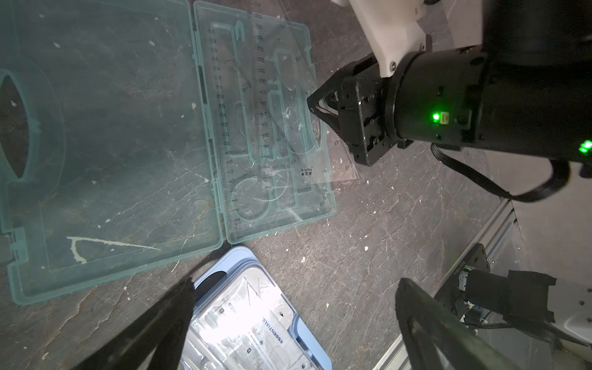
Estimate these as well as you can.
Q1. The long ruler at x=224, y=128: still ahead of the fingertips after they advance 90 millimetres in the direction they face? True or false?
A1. True.

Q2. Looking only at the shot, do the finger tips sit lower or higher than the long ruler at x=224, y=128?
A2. Lower.

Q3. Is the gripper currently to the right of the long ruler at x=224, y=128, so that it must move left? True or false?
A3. True.

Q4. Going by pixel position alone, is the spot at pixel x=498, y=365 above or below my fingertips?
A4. Below.

